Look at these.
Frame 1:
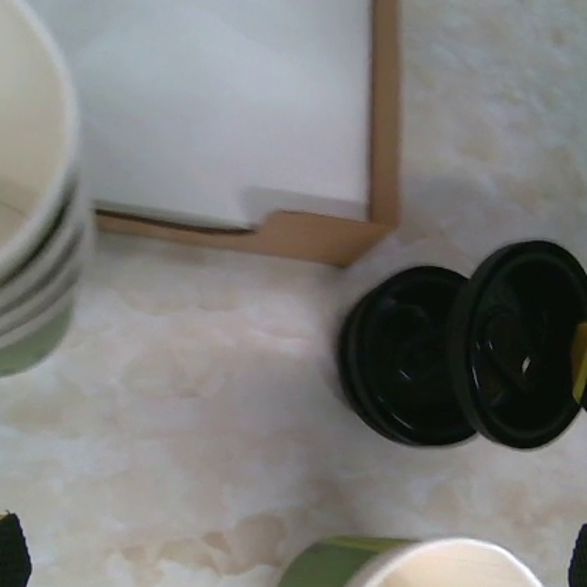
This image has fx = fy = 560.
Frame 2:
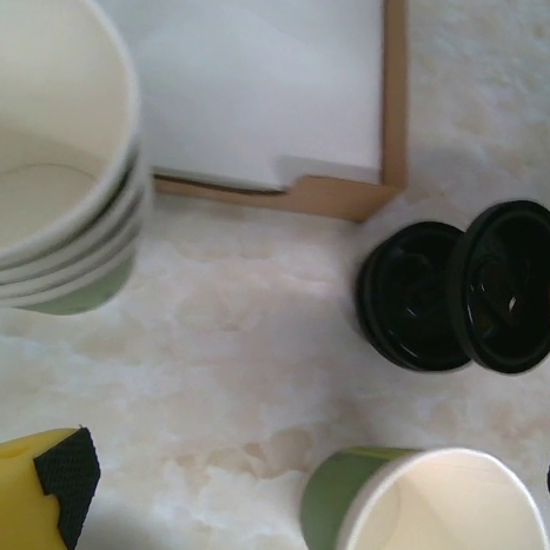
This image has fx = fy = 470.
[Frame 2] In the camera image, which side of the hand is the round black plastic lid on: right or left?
right

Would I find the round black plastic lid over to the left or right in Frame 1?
right

